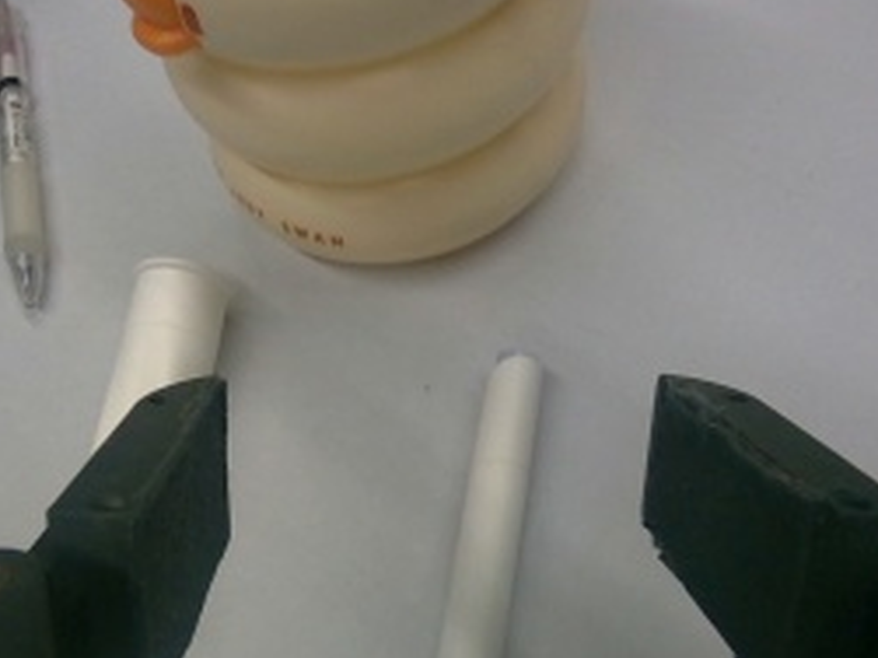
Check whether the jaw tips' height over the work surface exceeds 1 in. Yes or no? Yes.
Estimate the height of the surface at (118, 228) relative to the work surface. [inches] About 0.0 in.
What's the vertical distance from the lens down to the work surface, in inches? About 6.6 in.
